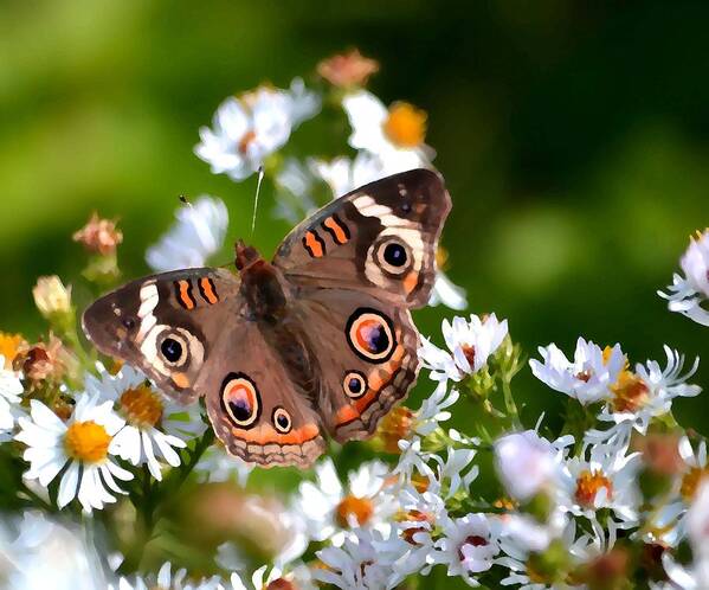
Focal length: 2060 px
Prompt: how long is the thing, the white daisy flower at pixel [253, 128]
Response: 1.9 centimetres.

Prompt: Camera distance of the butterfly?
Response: 28.3 centimetres.

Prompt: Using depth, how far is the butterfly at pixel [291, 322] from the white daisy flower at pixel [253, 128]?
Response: 4.4 centimetres.

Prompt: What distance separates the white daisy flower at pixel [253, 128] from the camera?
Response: 31.5 centimetres.

